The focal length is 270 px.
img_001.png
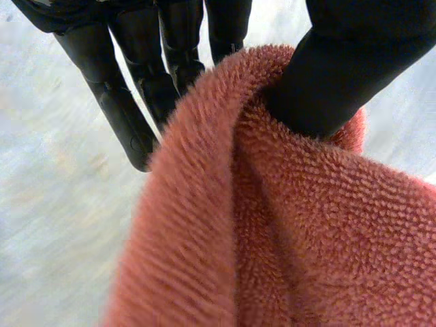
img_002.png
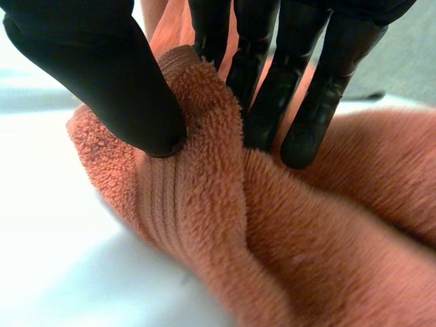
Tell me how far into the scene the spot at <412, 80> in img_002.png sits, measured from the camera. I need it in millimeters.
The spot at <412, 80> in img_002.png is at a depth of 585mm.
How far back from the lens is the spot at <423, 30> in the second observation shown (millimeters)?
The spot at <423, 30> in the second observation shown sits 554mm from the camera.
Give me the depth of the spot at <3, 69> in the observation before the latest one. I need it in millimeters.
From the lens, the spot at <3, 69> in the observation before the latest one is about 502mm away.
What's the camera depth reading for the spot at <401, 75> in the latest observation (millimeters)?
The camera is separated from the spot at <401, 75> in the latest observation by 597mm.
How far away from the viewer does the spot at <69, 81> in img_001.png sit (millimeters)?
Seen from the camera, the spot at <69, 81> in img_001.png lies at a depth of 528mm.
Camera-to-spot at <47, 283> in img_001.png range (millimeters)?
The estimated depth of the spot at <47, 283> in img_001.png from the camera is 469mm.
